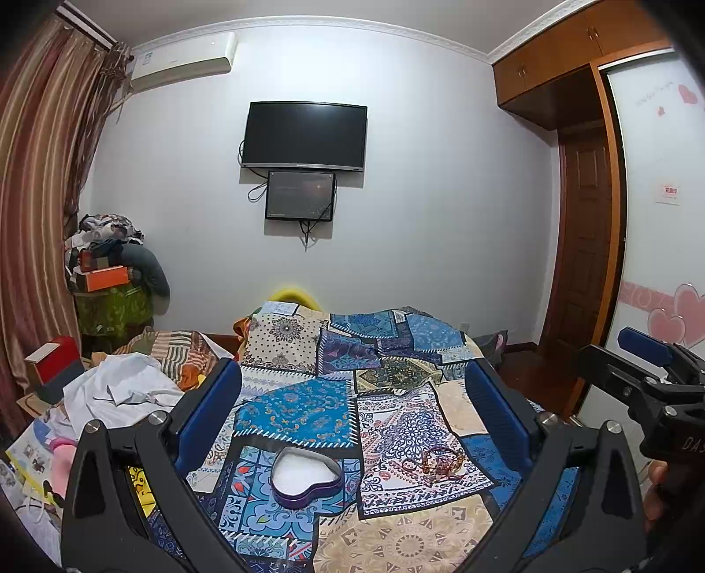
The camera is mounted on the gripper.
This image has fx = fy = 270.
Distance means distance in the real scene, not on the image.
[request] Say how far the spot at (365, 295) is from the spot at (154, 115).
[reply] Approx. 2.02 m.
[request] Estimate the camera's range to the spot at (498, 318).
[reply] Approx. 1.96 m.
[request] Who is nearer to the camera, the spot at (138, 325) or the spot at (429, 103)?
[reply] The spot at (138, 325).
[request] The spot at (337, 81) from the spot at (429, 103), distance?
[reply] Approx. 0.65 m.
